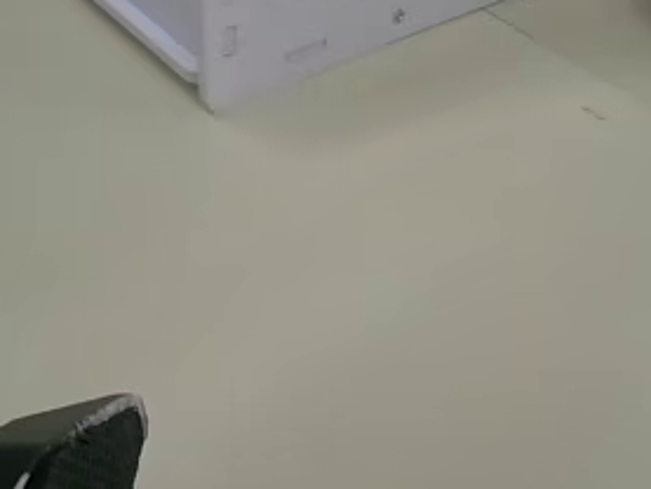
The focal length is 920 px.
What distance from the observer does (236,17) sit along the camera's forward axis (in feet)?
1.028

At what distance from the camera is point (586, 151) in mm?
325

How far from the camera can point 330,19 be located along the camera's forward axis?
339 mm

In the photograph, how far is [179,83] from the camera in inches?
13.26

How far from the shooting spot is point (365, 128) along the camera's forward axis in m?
0.326

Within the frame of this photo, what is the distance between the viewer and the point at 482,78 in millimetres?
354

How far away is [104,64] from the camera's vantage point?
0.342 metres

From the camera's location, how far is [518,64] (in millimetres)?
363
